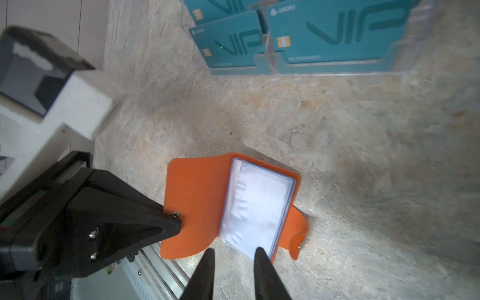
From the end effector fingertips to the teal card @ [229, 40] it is 7.1 in.
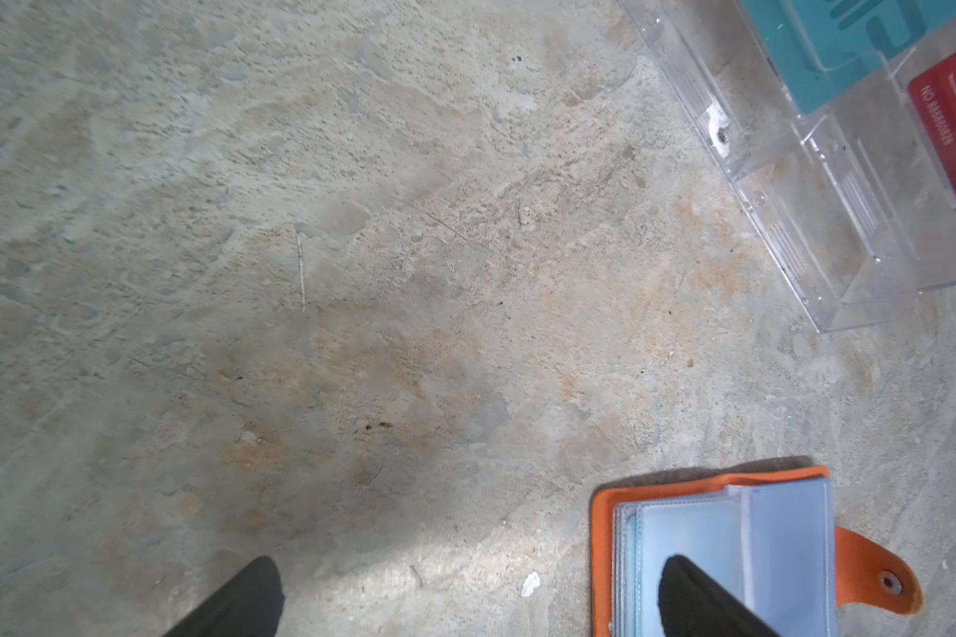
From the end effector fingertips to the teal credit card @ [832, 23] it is 9.6 in.
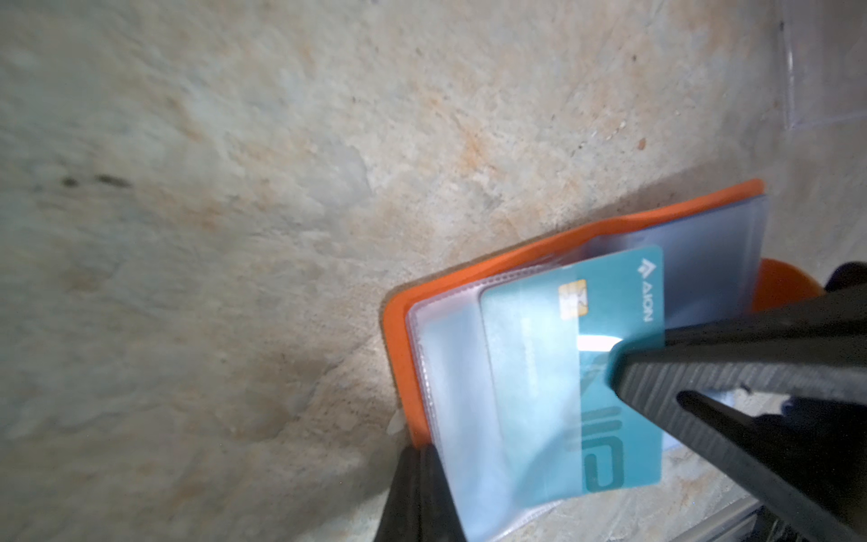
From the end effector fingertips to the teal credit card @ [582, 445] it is 2.4 in.
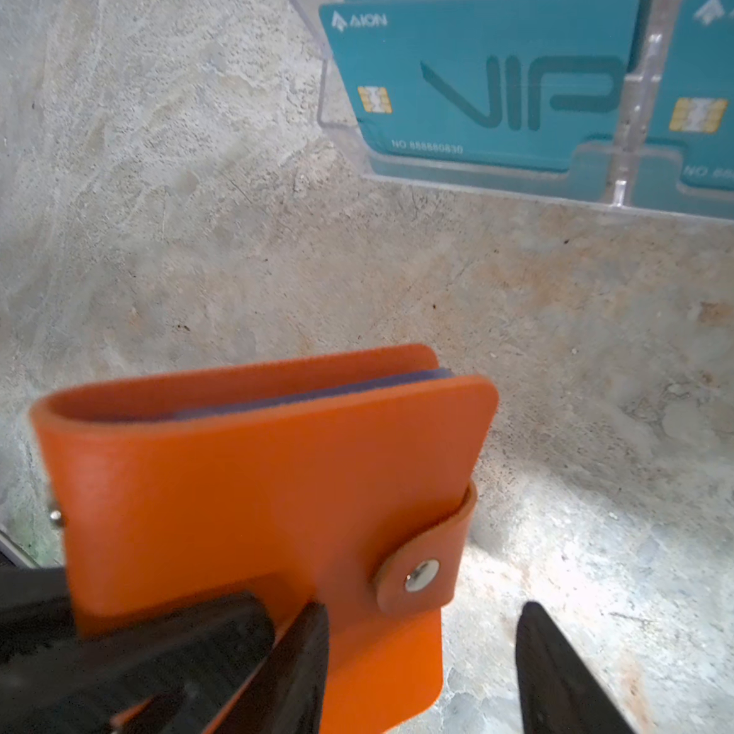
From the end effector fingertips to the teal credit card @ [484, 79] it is 5.3 in.
